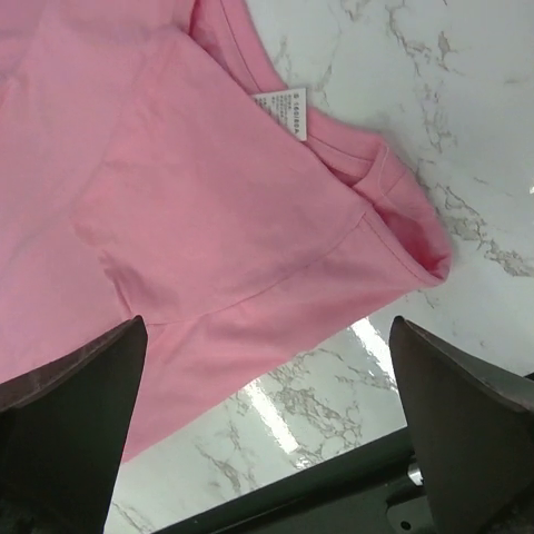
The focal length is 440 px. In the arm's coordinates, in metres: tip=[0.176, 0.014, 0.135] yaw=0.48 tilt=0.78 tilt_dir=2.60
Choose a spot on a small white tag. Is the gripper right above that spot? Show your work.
Small white tag: pixel (285, 106)
Going straight down, the gripper lands at: (367, 259)
Offset right in the picture ≈ -0.055 m
Offset up in the picture ≈ 0.092 m
Picture right, in the arm's axes = (cos(yaw), sin(yaw)) = (cos(0.48), sin(0.48)) = (0.887, 0.462)
Picture up, in the arm's axes = (-sin(yaw), cos(yaw)) = (-0.462, 0.887)
Move = offset right × picture right + offset up × picture up = -0.055 × (0.887, 0.462) + 0.092 × (-0.462, 0.887) = (-0.091, 0.056) m
New position = tip + move = (0.176, 0.014) + (-0.091, 0.056) = (0.085, 0.070) m
Distance to move = √((-0.091)² + 0.056²) = 0.107 m
Lined up (within 0.02 m)? 0.107 ≥ 0.02, so no
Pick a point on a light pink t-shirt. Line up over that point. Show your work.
Light pink t-shirt: pixel (121, 186)
Going straight down, the gripper lands at: (367, 259)
Offset right in the picture ≈ -0.194 m
Offset up in the picture ≈ 0.043 m
Picture right, in the arm's axes = (cos(yaw), sin(yaw)) = (cos(0.48), sin(0.48)) = (0.887, 0.462)
Picture up, in the arm's axes = (-sin(yaw), cos(yaw)) = (-0.462, 0.887)
Move = offset right × picture right + offset up × picture up = -0.194 × (0.887, 0.462) + 0.043 × (-0.462, 0.887) = (-0.192, -0.051) m
New position = tip + move = (0.176, 0.014) + (-0.192, -0.051) = (-0.016, -0.037) m
Distance to move = √((-0.192)² + (-0.051)²) = 0.199 m
Lined up to begin with (within 0.02 m)? 0.199 ≥ 0.02, so no
